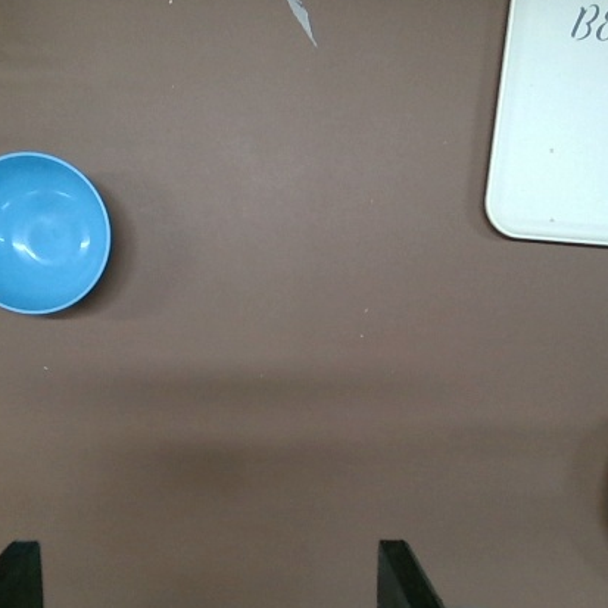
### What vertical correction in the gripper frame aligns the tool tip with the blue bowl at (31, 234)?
up 12.5 cm

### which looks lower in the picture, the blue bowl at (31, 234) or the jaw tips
the jaw tips

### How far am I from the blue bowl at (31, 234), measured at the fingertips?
about 43.6 cm

